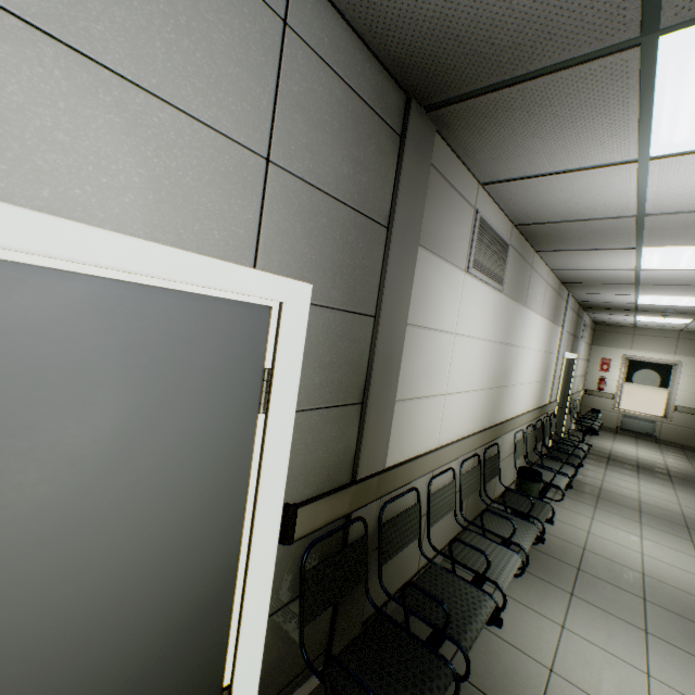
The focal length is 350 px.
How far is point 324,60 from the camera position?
141 centimetres

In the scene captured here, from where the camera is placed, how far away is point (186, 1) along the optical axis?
100 cm

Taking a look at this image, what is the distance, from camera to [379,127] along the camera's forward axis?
5.69 feet

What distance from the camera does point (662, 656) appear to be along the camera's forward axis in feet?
8.25

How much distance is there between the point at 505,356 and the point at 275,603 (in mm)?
3376

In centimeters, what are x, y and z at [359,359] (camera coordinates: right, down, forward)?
(7, 7, 188)

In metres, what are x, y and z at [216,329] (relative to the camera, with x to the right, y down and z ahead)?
(-0.45, -0.06, 1.20)

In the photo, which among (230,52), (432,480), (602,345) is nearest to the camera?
(230,52)

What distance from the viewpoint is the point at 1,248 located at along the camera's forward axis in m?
0.77

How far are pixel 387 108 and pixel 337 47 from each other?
391mm

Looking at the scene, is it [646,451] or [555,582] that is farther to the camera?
[646,451]

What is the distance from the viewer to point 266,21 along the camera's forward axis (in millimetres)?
1199

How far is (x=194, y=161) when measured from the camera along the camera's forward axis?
108 centimetres

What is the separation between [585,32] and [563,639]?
3625 millimetres

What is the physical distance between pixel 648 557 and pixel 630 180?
4.00 m

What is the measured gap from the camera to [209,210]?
3.74ft

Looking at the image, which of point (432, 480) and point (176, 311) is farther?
point (432, 480)

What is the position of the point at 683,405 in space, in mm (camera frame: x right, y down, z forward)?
(9521, 1646, 9844)

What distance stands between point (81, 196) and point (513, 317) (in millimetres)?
4050

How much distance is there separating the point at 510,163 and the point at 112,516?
284 centimetres

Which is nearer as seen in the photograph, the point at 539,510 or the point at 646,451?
the point at 539,510

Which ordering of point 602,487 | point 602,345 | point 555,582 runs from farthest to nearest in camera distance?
point 602,345, point 602,487, point 555,582

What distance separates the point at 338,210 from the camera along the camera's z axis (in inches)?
62.8
